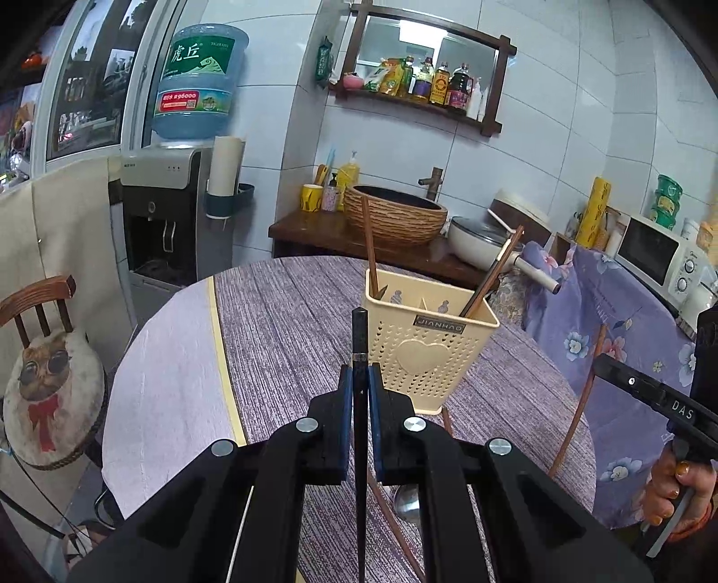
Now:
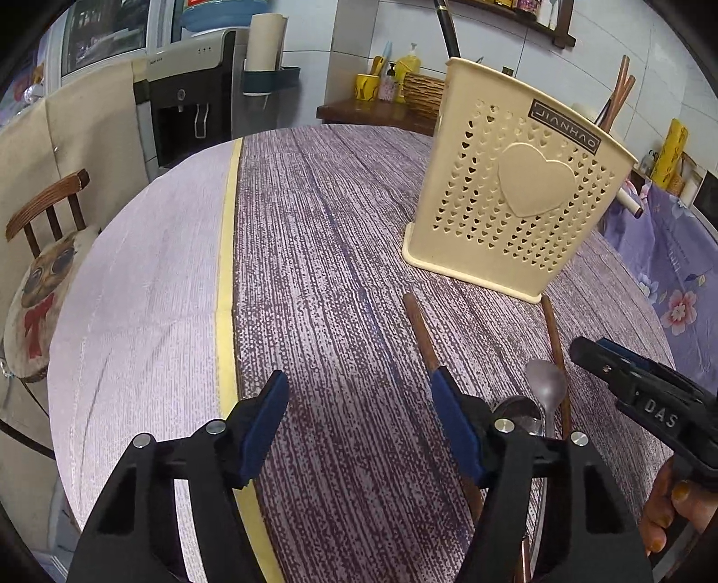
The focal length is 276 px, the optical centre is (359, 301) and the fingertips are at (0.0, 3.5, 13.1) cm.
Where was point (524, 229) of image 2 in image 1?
[418, 379]
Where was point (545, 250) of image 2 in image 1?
[435, 386]
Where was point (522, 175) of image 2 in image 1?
[411, 355]
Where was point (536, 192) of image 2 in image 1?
[422, 361]
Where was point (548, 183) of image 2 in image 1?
[429, 356]
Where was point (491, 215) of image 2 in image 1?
[395, 375]
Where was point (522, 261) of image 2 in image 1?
[420, 395]
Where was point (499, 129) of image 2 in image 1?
[395, 335]
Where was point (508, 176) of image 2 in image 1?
[402, 357]
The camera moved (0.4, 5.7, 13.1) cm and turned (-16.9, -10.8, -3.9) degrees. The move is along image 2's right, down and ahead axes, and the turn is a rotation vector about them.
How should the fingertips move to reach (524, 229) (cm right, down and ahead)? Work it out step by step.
Same point in image 1: (418, 379)
Lens distortion: too large to triangulate
Depth by eye: about 16.1 cm
Right of the camera: about 11.3 cm
Down from the camera: about -4.9 cm
From the fingertips = (right, down, depth) - fingertips = (11.3, -4.9, 16.1) - (0.0, 3.5, 13.1) = (11.3, -8.4, 3.0) cm
Between the fingers? no
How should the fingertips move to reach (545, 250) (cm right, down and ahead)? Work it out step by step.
Same point in image 1: (435, 386)
Lens distortion: too large to triangulate
Depth by eye: about 16.8 cm
Right of the camera: about 13.7 cm
Down from the camera: about -3.7 cm
From the fingertips = (right, down, depth) - fingertips = (13.7, -3.7, 16.8) - (0.0, 3.5, 13.1) = (13.7, -7.2, 3.7) cm
Between the fingers? no
